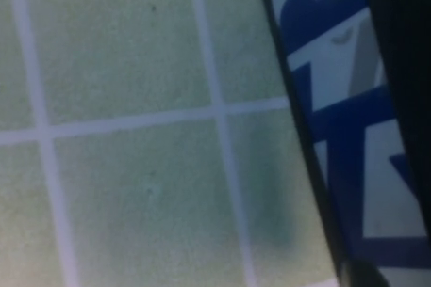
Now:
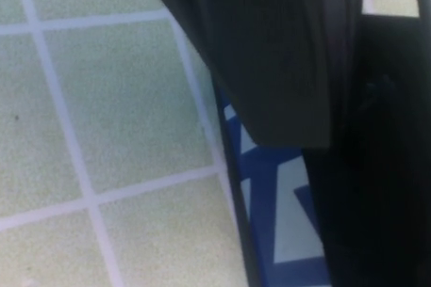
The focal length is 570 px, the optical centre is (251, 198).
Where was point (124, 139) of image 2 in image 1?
[259, 49]
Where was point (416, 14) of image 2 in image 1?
out of view
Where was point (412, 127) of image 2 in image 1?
out of view
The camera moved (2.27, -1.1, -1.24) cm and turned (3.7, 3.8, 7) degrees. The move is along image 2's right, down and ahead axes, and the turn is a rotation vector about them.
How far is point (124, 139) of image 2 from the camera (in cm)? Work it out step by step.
Match in image 1: (259, 49)
Lens distortion: small
Without the rotation = (259, 49) rotated by (-3.7, -3.8, -7) degrees = (206, 90)
Shift in x = 206 - 124 = 82 px
Pixels from centre = 206 - 251 = -45 px
Depth = (focal length × move right - pixels from centre × move ahead) / shift = (570 × 2.27 - (-45) × (-1.24)) / 82 = (1293.9 - 55.8) / 82 = 1238.1 / 82 = 15.1 cm
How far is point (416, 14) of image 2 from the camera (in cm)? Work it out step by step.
Match in image 1: out of view, so can't triangulate
Depth ≈ 21.1 cm
